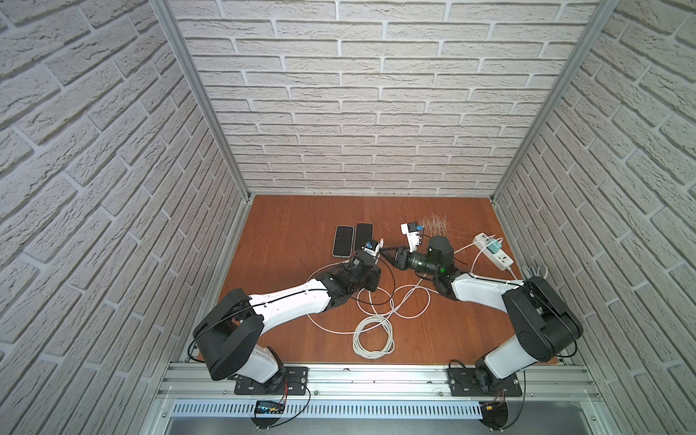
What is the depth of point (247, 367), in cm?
53.5
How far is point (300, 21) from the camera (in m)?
0.744
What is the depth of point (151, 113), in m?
0.689
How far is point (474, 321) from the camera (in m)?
0.871
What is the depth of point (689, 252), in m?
0.531
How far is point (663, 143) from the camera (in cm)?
57.4
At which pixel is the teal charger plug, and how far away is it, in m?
(494, 247), 0.975 m
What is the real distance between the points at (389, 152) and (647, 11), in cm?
75.2
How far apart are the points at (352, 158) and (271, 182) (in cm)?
40.1
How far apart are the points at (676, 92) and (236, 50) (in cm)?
109.9
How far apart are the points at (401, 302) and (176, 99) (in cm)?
95.5
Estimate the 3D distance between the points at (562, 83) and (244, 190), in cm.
128.2
